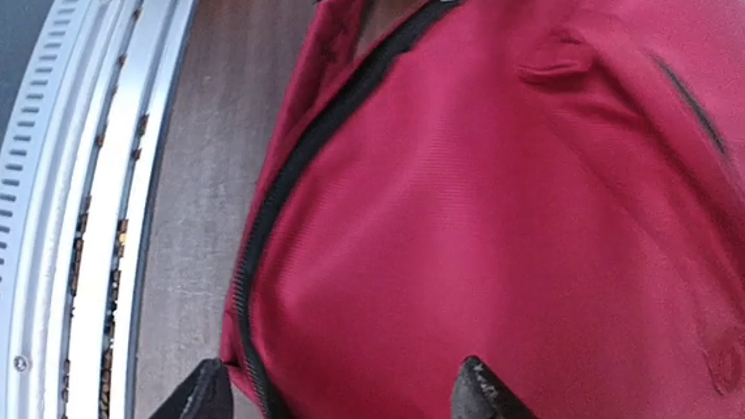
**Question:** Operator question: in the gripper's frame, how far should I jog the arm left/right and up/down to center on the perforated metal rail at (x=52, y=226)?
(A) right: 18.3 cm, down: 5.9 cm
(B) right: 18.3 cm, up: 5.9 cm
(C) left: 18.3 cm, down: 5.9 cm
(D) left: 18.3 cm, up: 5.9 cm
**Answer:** C

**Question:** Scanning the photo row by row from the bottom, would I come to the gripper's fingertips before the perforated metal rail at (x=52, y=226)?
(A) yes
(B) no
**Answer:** A

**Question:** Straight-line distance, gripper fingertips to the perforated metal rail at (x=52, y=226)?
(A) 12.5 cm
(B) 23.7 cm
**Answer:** B

